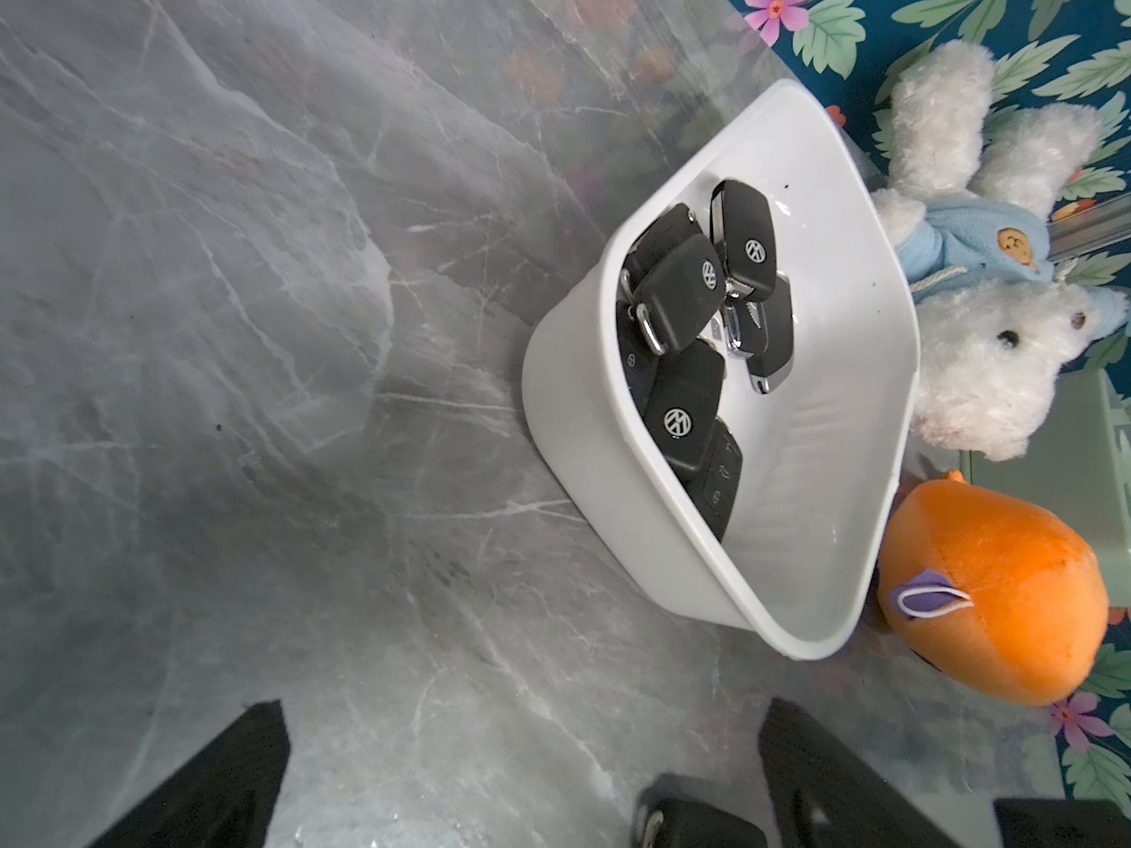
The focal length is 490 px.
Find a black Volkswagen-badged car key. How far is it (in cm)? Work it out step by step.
Location: (677, 293)
Opposite edges: (654, 268), (707, 324)
Size in pixels = √((707 - 654)² + (324 - 268)²) = 77 px
True size ≈ 3.5 cm
Distance from the camera = focal length × true size / size in pixels = 490 × 3.5 / 77 = 22.3 cm
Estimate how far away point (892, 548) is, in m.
0.31
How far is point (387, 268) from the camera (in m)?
0.18
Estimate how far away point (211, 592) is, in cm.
13.2
